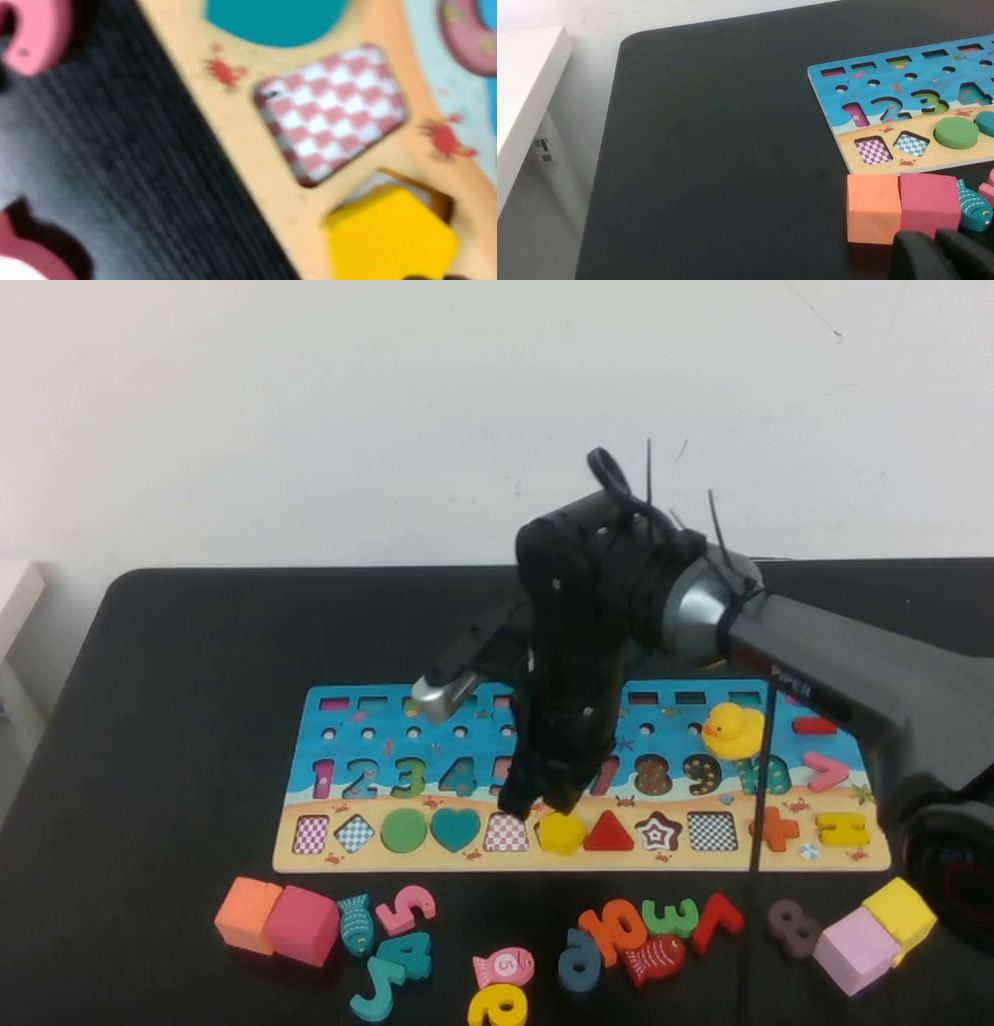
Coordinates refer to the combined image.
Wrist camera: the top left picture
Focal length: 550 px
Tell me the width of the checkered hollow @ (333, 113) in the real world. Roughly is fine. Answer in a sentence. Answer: In reality, the checkered hollow @ (333, 113) is 35 mm wide.
